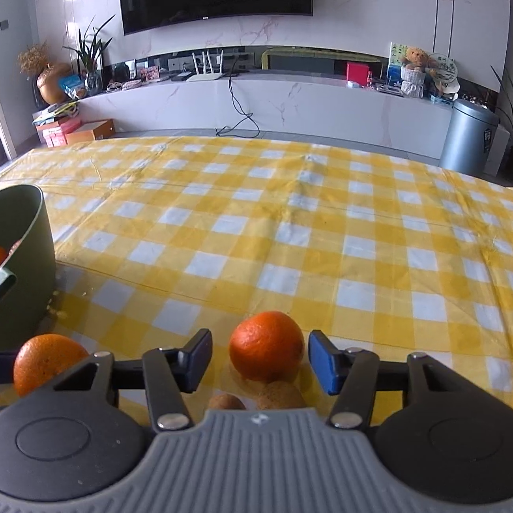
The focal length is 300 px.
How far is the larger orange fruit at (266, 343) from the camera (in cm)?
15.6
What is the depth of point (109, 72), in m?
1.65
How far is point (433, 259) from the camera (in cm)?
24.3
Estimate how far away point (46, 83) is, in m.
1.45
